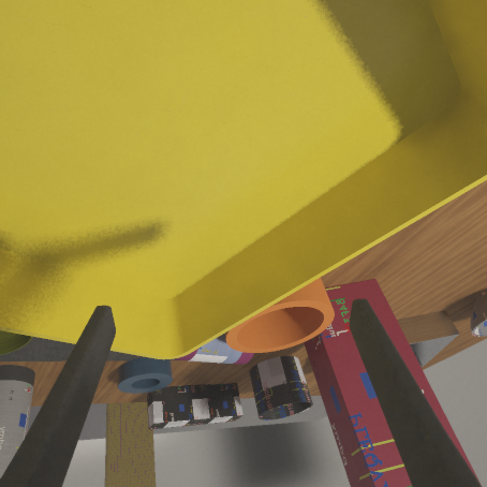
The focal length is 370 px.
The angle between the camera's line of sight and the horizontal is 36 degrees.
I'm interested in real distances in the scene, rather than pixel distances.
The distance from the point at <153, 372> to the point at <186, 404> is 12.1 centimeters.
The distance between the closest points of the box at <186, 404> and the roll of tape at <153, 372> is 4.1 centimeters.
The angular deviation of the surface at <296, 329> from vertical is 0 degrees.
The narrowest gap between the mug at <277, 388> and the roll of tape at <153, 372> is 12.2 centimeters.
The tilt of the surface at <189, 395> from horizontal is 90 degrees.
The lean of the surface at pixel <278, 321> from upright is 0 degrees.
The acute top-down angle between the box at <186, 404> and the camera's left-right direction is 27 degrees.
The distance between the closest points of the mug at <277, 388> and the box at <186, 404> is 2.9 centimeters.
